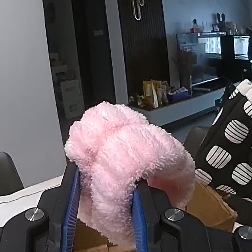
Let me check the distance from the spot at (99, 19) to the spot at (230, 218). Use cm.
Around 300.0 cm
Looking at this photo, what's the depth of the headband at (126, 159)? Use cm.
Around 10.9 cm
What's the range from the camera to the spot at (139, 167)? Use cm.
Around 10.7 cm
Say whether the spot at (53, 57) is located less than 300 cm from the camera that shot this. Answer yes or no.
No
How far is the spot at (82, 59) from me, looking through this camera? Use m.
Around 3.500 m
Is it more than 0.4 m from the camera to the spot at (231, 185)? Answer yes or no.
No
